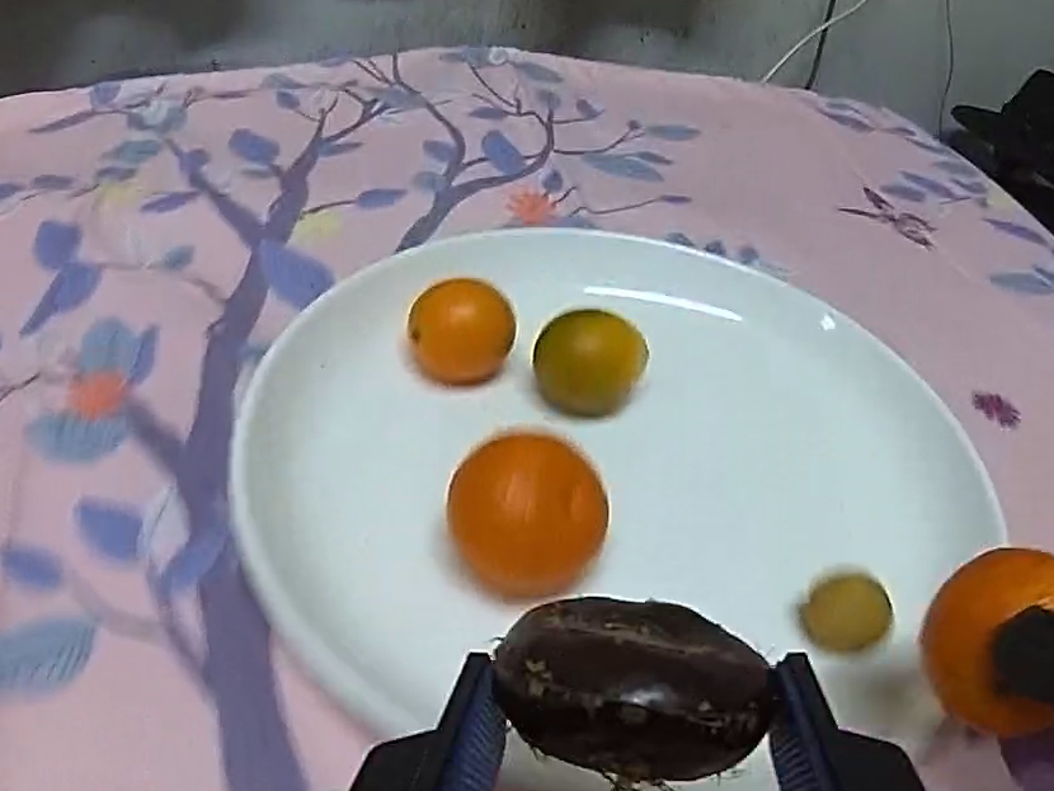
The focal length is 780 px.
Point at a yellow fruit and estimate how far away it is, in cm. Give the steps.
Location: (584, 356)
Opposite edges: (533, 363), (645, 363)
Size in the image = 645 - 533 = 112 px
Real size: about 4.0 cm
Depth = focal length * real size / size in the image = 780 * 4.0 / 112 = 27.9 cm
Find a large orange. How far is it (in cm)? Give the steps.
Location: (528, 511)
Opposite edges: (459, 548), (598, 478)
Size in the image = sqrt((598 - 459)^2 + (548 - 478)^2) = 156 px
Real size: about 4.3 cm
Depth = focal length * real size / size in the image = 780 * 4.3 / 156 = 21.5 cm
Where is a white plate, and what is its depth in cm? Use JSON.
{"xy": [775, 447], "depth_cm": 29.9}
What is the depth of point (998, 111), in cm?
119.8
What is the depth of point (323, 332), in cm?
25.6
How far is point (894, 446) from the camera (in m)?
0.298
